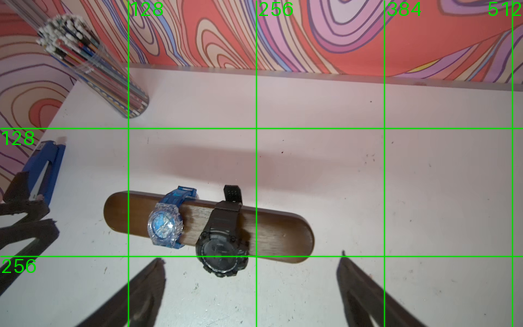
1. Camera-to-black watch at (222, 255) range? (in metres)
0.183 m.
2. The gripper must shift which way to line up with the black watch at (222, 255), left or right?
Left.
